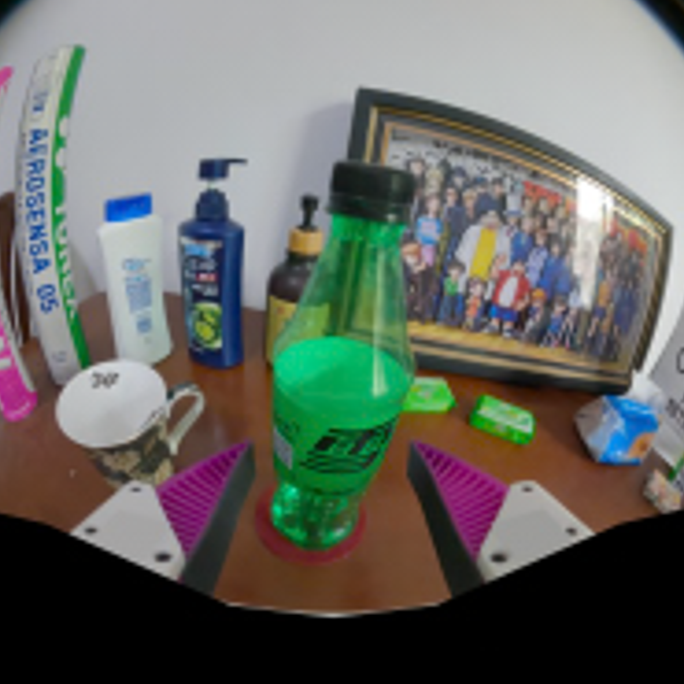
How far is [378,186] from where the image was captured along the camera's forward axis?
9.5cm

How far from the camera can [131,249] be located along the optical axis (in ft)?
0.907

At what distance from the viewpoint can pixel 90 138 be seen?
376mm

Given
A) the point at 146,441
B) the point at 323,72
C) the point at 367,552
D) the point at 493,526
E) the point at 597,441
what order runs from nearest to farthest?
the point at 493,526
the point at 146,441
the point at 367,552
the point at 597,441
the point at 323,72

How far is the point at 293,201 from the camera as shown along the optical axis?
438mm

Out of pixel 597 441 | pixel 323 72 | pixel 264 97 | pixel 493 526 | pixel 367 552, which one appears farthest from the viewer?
pixel 264 97

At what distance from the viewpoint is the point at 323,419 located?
0.392 ft

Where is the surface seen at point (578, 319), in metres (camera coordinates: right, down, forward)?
(0.371, -0.029, 0.404)

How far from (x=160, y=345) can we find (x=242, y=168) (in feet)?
0.923

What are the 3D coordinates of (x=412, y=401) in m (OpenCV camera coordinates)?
(0.081, 0.068, 0.362)

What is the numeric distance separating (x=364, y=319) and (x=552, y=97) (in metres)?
0.526

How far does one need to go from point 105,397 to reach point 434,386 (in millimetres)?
351

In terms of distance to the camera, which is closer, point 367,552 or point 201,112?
point 367,552

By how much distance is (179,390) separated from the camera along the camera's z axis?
0.223 metres

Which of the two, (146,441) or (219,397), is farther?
(219,397)

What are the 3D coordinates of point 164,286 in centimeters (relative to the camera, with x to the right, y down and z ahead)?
(-32.9, -10.0, 53.0)

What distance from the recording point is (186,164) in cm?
41.4

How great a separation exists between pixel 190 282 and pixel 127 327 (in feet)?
0.312

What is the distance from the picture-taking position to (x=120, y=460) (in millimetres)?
167

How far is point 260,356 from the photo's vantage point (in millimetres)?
418

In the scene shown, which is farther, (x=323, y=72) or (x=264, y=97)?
(x=264, y=97)

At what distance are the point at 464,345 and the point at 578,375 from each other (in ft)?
0.745

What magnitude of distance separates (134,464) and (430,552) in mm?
237
